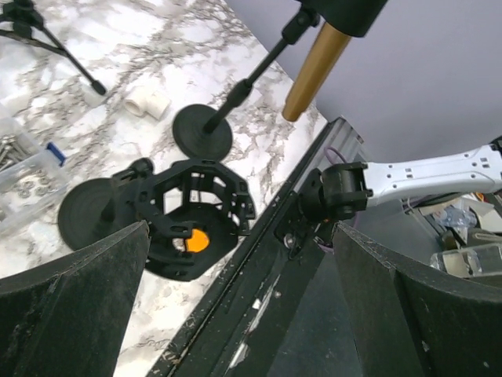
Tell me whether the jaws would still fall short of the small tripod near (20,12) once pushed 66 cm along their axis.
Options: No | Yes
No

Still short of the white elbow fitting near (147,100) after the jaws advance 10 cm straight ahead?
Options: No | Yes
Yes

does the gripper need to shift left to line up with the small tripod near (20,12)
Options: No | Yes
Yes

Does the white elbow fitting near (147,100) appear on the left or right relative to the tool tip?
Options: left | right
left

